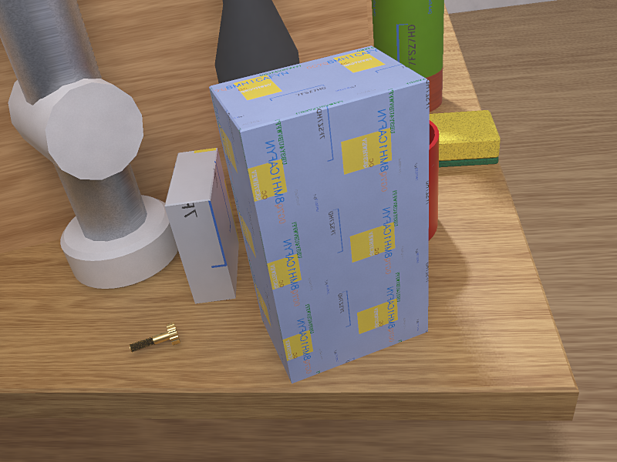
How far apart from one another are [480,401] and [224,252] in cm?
18.6

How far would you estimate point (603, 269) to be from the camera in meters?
1.276

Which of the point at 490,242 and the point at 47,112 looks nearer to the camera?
the point at 47,112

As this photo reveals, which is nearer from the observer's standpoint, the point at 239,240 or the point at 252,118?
the point at 252,118

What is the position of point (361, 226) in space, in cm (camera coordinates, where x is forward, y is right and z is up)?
(30.3, 2.7, 0.2)

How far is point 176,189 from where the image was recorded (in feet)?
1.252

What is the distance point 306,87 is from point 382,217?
3.07 inches

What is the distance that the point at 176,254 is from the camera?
0.468m

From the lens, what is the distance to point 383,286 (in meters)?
0.332

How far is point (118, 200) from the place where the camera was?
42.0cm

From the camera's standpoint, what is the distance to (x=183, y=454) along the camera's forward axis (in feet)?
3.353

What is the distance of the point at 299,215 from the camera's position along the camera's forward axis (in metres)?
0.285

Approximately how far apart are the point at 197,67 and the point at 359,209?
226 millimetres

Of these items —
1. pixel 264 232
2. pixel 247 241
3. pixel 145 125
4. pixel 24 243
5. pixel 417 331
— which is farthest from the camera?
pixel 24 243

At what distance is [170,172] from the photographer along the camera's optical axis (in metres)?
0.498

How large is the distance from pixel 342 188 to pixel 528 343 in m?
0.161

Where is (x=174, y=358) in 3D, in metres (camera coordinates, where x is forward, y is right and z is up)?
(0.376, -0.086, -0.082)

